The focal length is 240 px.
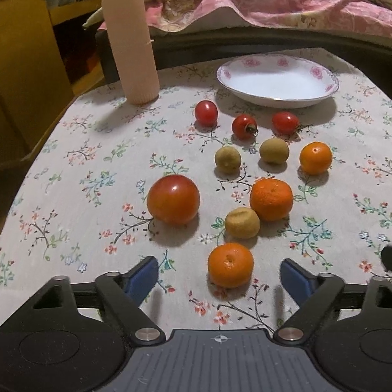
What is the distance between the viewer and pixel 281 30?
343mm

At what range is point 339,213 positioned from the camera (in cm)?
18.7

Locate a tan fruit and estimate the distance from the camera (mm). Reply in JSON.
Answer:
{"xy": [242, 222], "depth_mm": 175}

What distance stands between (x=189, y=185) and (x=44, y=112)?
0.71 metres

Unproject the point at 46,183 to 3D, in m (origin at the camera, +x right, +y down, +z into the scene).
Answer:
(-0.190, -0.017, 0.264)

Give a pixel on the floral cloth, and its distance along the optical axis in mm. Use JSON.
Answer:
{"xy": [59, 182], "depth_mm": 262}

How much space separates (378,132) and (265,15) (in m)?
0.26

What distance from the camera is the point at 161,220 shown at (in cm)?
19.1

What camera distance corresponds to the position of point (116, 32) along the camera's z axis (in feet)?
0.85

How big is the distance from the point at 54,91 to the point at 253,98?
72.6 centimetres

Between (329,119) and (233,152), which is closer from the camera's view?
(233,152)

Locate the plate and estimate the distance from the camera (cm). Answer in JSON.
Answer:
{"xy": [278, 82], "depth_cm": 34.1}

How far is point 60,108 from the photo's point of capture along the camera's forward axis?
0.72 metres

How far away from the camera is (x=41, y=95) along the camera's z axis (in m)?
0.61

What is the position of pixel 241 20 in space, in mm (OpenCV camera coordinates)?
(69, -300, 327)

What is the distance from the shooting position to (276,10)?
1.025 ft

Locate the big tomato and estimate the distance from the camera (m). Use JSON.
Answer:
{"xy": [173, 198], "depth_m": 0.181}

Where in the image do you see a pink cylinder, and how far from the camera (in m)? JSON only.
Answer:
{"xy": [132, 46], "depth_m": 0.282}

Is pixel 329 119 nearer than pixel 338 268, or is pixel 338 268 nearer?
pixel 338 268

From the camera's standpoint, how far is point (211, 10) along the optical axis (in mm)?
293

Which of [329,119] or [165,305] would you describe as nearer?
[165,305]

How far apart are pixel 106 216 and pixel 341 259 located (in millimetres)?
211
